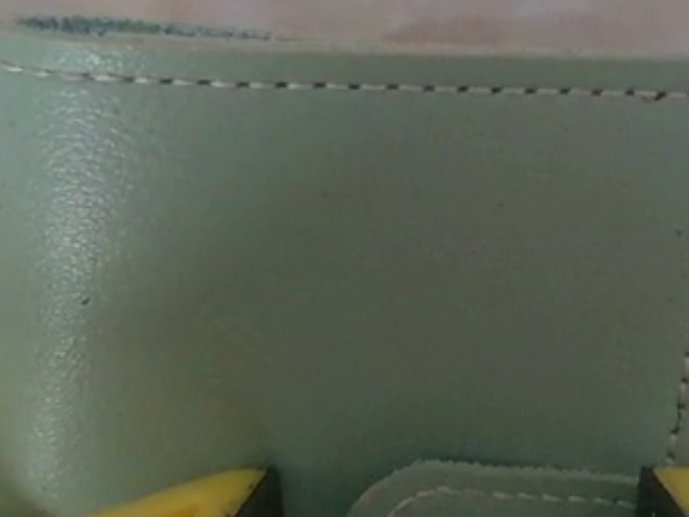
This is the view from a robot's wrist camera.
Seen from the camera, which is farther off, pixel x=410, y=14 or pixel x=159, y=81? pixel x=410, y=14
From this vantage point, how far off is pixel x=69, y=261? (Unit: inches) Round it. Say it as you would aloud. three inches
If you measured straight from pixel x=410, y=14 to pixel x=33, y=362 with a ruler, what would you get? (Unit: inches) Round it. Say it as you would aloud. two inches
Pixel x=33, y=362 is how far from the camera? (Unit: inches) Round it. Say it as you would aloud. four inches
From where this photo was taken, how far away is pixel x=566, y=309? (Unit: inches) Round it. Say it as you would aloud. three inches
